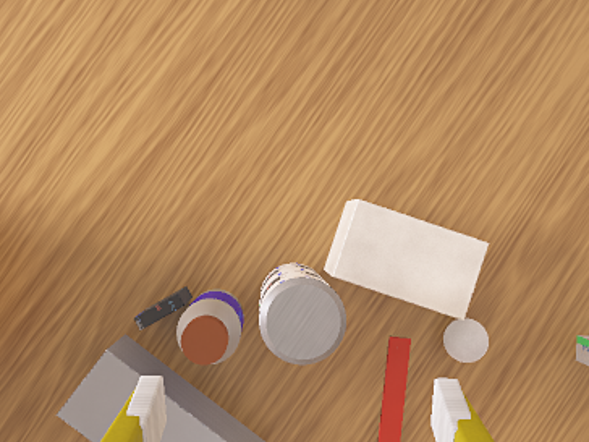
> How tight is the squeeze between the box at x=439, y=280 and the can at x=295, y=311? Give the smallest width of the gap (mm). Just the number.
6
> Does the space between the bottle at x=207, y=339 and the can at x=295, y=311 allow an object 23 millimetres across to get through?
no
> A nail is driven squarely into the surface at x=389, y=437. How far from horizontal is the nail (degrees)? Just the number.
89
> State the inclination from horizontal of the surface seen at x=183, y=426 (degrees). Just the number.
0
